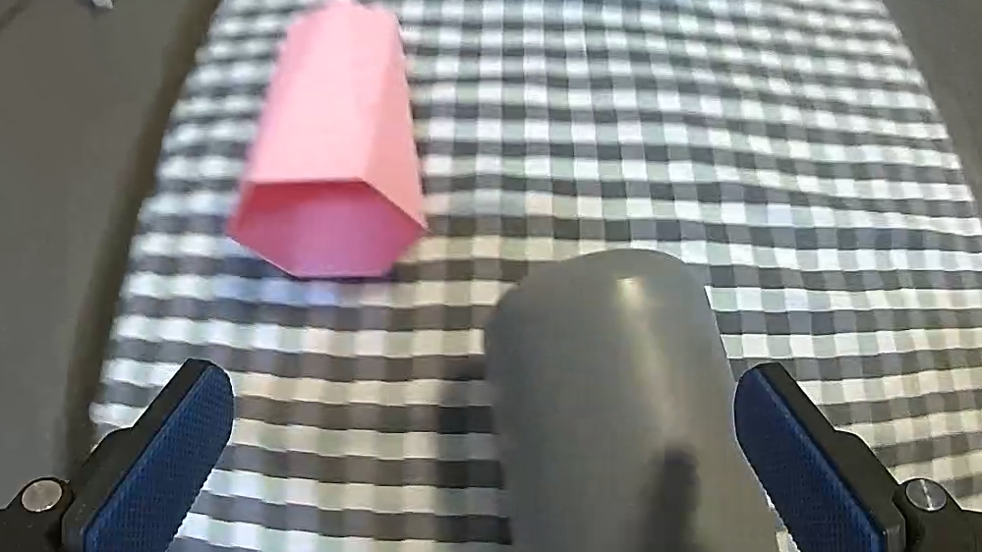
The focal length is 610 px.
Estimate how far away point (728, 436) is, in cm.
13.1
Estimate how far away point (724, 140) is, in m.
0.256
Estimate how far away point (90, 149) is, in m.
0.527
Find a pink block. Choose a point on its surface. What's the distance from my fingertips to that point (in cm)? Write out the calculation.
Where the fingertips would meet: at (484, 353), depth ~ 13.1 cm
Pink block: at (329, 201), depth ~ 18.6 cm
Ahead = object depth - fingertip depth = 18.6 - 13.1 = 5.5 cm
Right of the fingertips ~ -4.9 cm
Down from the fingertips ~ -3.3 cm
Straight-line distance = sqrt(ahead**2 + right**2 + down**2) = sqrt(5.5**2 + (-4.9)**2 + (-3.3)**2) = 8.1 cm
